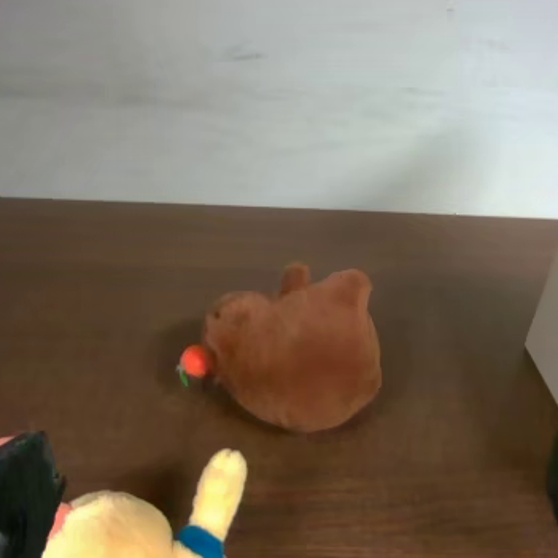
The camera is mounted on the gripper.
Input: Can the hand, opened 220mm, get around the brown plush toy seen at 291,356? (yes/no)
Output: Yes
